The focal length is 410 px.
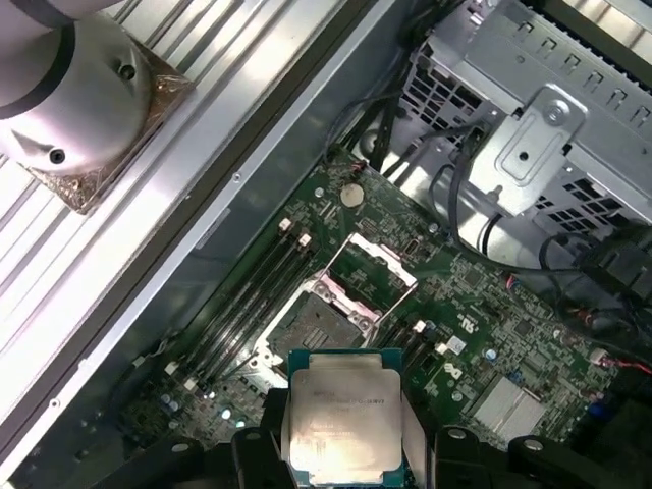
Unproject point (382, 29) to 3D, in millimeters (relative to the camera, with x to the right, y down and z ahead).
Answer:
(34, -128, 233)

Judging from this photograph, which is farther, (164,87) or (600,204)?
(164,87)

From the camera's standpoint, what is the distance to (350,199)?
33.8cm

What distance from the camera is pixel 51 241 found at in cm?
37.0

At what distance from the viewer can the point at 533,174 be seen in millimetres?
262

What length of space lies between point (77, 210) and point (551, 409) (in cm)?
44.3

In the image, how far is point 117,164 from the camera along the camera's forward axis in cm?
36.3

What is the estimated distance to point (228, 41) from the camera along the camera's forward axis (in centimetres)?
37.9

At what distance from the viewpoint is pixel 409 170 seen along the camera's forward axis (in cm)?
36.0

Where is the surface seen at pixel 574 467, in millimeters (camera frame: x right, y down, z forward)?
(60, 52, 96)

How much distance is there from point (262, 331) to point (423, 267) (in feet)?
0.47

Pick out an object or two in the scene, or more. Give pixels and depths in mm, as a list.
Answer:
- cpu (346,419): 154 mm

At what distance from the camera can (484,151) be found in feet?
0.86

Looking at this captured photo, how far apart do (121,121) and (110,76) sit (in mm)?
37

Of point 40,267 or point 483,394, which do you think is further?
point 40,267

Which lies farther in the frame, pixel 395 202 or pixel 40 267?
pixel 40 267

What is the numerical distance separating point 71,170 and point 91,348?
0.752 feet

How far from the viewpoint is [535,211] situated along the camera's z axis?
13.86 inches
